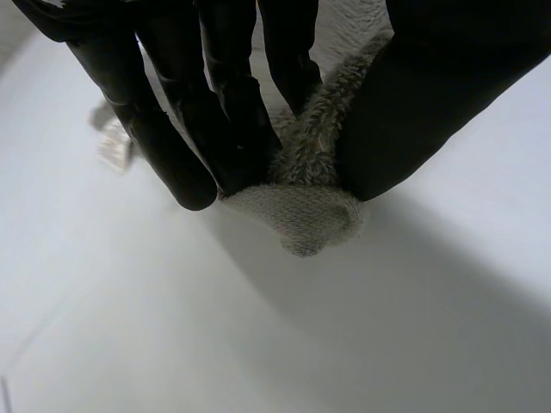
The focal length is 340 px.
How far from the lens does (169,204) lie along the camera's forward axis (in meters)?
0.214

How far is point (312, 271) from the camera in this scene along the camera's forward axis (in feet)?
0.550

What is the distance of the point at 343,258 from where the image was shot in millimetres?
165

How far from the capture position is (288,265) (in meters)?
0.172

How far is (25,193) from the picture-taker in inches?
12.90

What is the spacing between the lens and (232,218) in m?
0.190

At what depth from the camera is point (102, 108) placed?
31.7 centimetres

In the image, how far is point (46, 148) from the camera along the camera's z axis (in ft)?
1.138

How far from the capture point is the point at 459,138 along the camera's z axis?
16.9cm
